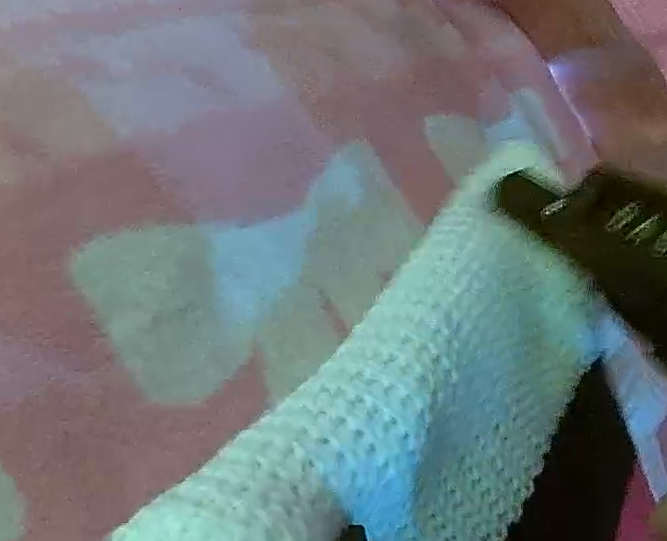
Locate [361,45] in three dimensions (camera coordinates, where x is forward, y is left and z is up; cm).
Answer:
(21.8, -1.1, 8.5)

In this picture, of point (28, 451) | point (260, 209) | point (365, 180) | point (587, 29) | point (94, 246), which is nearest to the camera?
point (28, 451)

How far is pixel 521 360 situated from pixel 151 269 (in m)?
0.105

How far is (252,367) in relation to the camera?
143 mm

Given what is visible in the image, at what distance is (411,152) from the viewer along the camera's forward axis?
217 mm

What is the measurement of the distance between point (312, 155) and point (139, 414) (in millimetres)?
96

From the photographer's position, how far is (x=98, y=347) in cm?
11.9

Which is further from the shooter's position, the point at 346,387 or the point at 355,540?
the point at 346,387

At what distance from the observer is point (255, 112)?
0.172m

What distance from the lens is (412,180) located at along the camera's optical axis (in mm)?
212

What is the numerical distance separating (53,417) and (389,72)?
0.175 metres

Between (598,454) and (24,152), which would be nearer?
(24,152)

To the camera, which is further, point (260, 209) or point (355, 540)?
point (260, 209)

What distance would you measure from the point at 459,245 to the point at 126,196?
0.090m

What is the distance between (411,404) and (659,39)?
195 millimetres

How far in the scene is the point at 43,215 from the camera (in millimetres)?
120

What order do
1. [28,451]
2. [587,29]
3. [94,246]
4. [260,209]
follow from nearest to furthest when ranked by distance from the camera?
[28,451] → [94,246] → [260,209] → [587,29]

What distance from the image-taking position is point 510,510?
0.159 meters

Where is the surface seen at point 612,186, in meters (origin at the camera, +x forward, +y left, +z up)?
(0.123, -0.060, 0.021)

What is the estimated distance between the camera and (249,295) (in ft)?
0.490

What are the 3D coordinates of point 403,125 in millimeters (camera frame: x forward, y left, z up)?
(219, -26, 54)

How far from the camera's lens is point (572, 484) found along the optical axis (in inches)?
7.24

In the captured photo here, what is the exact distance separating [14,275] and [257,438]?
2.37 inches
